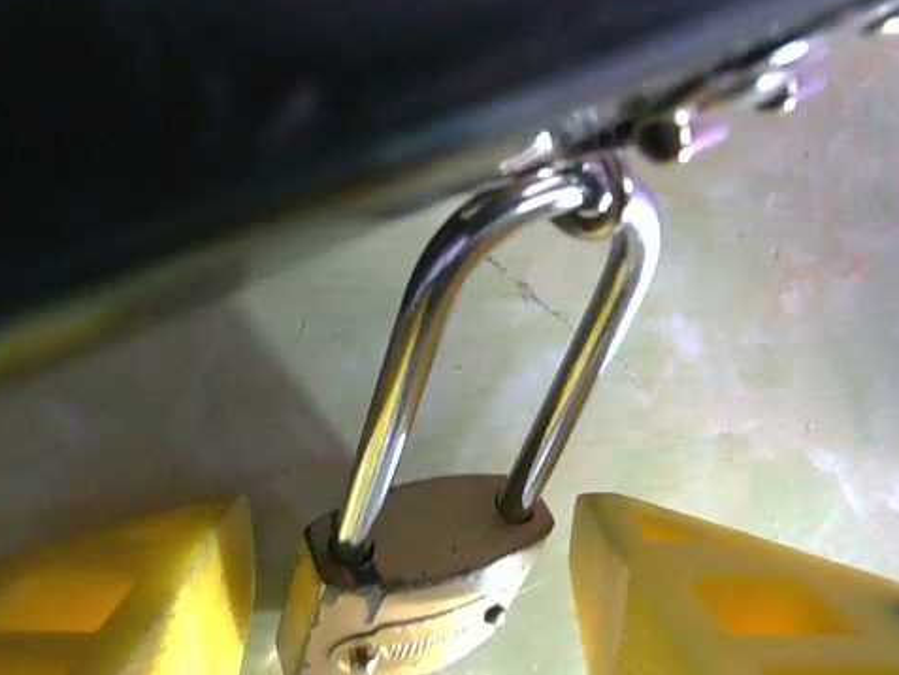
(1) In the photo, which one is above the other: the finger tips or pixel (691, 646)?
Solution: the finger tips
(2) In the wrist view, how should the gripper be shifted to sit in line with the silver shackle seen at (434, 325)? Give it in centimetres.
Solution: 0 centimetres right / 3 centimetres up
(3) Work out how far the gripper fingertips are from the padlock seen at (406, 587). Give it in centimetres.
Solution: 2 centimetres
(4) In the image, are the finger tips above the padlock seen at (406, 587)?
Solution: yes
